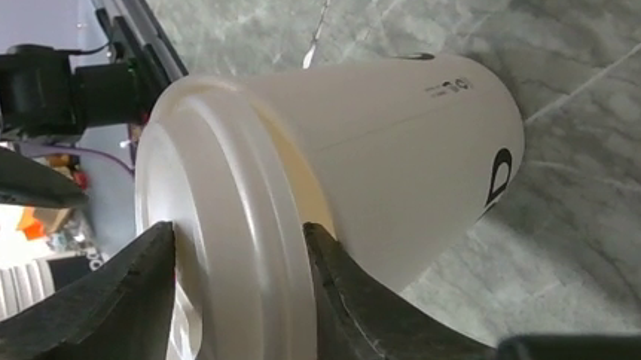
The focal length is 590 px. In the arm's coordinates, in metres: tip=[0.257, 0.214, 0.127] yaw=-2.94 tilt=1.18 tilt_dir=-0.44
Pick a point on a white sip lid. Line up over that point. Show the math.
White sip lid: pixel (210, 173)
Where the gripper would land: (489, 184)
Offset right in the image: about 0.010 m (as if seen from straight overhead; perspective puts the point's pixel left of the landing spot)
Offset up in the image: about 0.021 m
Image right, in the arm's axes = (cos(yaw), sin(yaw)) = (cos(-2.94), sin(-2.94)) = (-0.980, -0.200)
Image up, in the arm's axes = (-sin(yaw), cos(yaw)) = (0.200, -0.980)
Move = offset right * image right + offset up * image up = 0.010 * (-0.980, -0.200) + 0.021 * (0.200, -0.980) = (-0.006, -0.023) m
New position = tip + move = (0.257, 0.214) + (-0.006, -0.023) = (0.251, 0.191) m
Distance to move = sqrt((-0.006)^2 + (-0.023)^2) = 0.024 m
Lined up before the move (within 0.02 m)? 0.024 >= 0.02, so no
